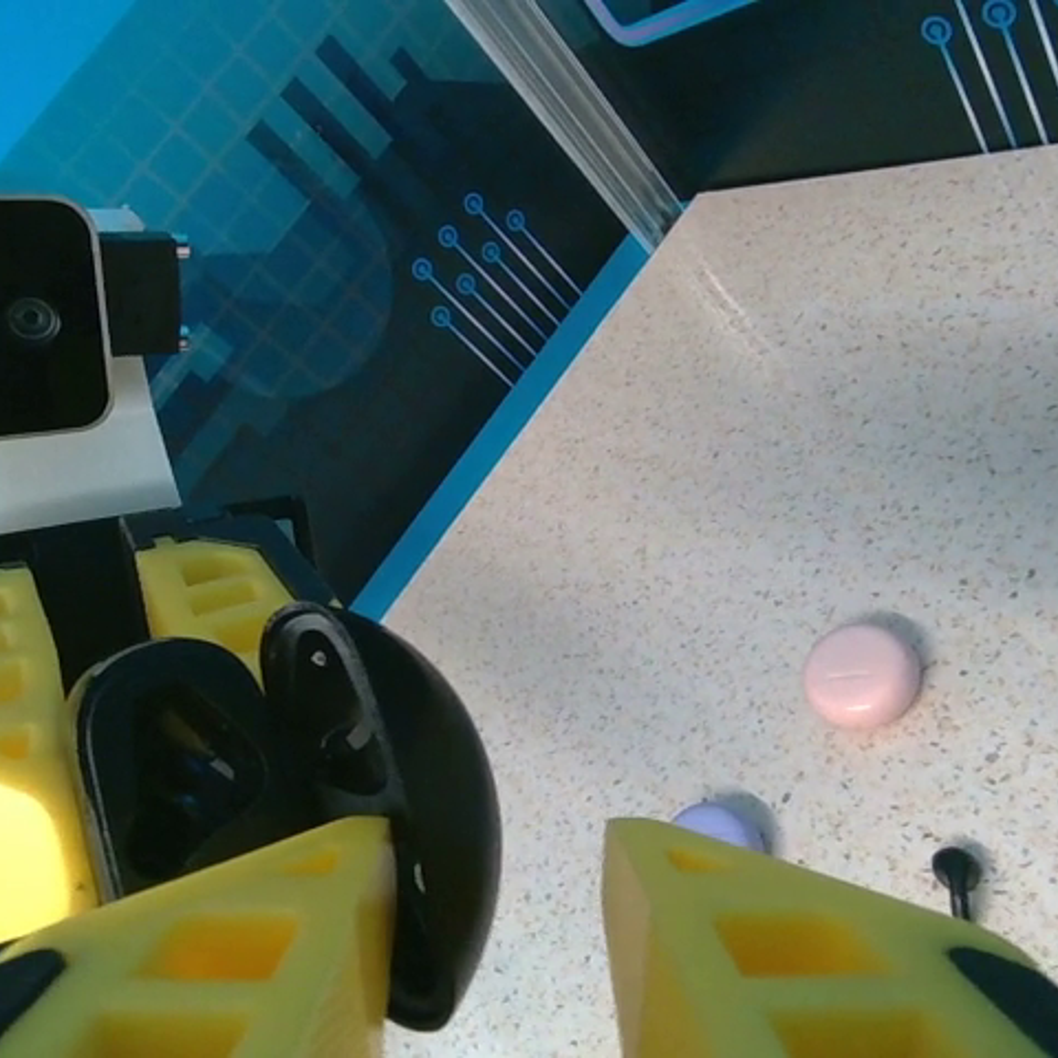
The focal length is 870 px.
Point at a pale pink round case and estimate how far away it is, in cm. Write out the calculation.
Position in the image: (862, 675)
Edges: (822, 716), (902, 637)
Span in the image = √((902 - 822)² + (716 - 637)²) = 112 px
Physical span ≈ 4.8 cm
Distance from the camera = focal length · physical span / span in the image = 870 · 4.8 / 112 = 37.3 cm
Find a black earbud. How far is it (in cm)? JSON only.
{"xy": [957, 876], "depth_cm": 31.1}
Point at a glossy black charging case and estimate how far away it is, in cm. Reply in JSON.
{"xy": [417, 816], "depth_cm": 8.7}
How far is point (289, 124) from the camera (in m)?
0.661
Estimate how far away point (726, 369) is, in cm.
58.8
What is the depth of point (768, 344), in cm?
57.2
